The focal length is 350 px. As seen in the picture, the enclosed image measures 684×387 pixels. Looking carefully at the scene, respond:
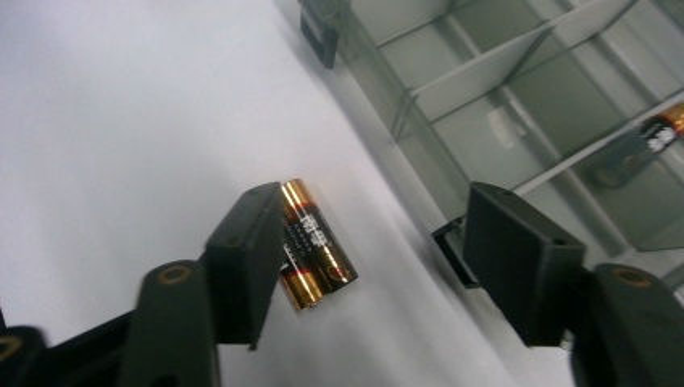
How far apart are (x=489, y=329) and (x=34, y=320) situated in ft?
0.630

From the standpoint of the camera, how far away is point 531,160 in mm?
164

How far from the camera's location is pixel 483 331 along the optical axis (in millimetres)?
146

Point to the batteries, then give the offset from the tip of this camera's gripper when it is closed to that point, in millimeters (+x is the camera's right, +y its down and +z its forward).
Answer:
[315, 245], offset (-19, 15, 28)

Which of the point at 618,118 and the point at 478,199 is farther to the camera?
the point at 618,118

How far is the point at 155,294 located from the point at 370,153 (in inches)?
4.72

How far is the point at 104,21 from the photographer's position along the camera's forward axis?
0.184 m

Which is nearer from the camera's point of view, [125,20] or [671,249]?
[671,249]

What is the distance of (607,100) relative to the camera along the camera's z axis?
126 mm

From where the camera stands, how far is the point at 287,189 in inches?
5.86

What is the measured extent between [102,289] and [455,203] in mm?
151

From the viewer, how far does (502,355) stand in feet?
0.471

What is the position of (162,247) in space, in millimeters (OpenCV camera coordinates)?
(-80, 24, 155)

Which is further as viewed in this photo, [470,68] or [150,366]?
[470,68]

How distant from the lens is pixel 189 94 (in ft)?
0.571

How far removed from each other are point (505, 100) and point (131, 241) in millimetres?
187

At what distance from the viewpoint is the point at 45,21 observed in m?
0.184

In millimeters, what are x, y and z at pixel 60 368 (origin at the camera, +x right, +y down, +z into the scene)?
(-48, 30, 59)
